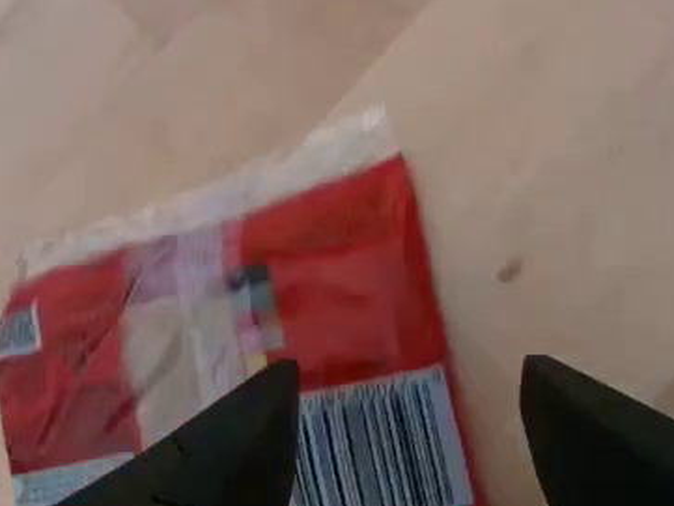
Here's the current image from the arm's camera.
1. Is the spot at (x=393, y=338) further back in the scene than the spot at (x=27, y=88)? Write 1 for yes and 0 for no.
0
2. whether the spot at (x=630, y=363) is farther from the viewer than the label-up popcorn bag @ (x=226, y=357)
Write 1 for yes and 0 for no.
0
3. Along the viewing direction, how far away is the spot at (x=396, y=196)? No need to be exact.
roughly 14 cm
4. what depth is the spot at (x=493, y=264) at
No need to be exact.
roughly 13 cm
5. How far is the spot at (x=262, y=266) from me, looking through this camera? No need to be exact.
roughly 15 cm
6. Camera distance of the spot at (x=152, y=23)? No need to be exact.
roughly 17 cm
